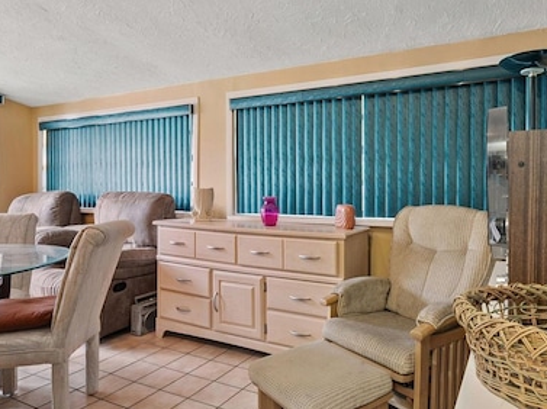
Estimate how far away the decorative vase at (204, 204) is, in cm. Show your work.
Opposite edges: (203, 187), (202, 220)
Physical span ≈ 27.2 cm
Span in pixels = √((203 - 202)² + (220 - 187)²) = 33 px
Focal length ≈ 410 px
Distance from the camera = focal length × physical span / span in pixels = 410 × 27.2 / 33 = 337.9 cm
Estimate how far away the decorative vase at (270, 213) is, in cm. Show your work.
Opposite edges: (269, 195), (269, 227)
Physical span ≈ 24.1 cm
Span in pixels = 227 - 195 = 32 px
Distance from the camera = focal length × physical span / span in pixels = 410 × 24.1 / 32 = 308.8 cm
